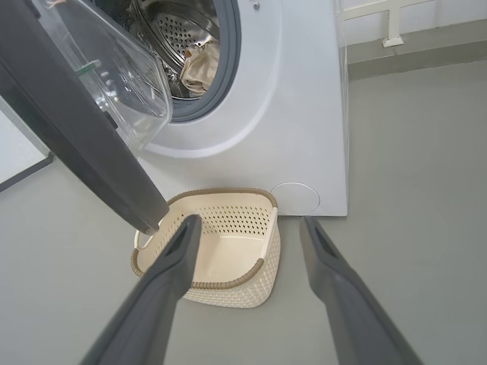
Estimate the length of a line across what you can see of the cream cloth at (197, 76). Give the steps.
Physical size: about 9.7 cm
Endpoints: (194, 94), (204, 45)
Apparent size = sqrt((204 - 194)^2 + (94 - 45)^2) = 50 px
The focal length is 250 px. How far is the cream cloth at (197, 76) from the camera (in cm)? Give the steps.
Distance from the camera = focal length * physical size / apparent size = 250 * 9.7 / 50 = 48.5 cm
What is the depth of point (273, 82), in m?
0.36
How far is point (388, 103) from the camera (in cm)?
80.4
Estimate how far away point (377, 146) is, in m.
0.67
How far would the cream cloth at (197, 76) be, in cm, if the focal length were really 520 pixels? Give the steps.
Distance from the camera = focal length * physical size / apparent size = 520 * 9.7 / 50 = 100.9 cm
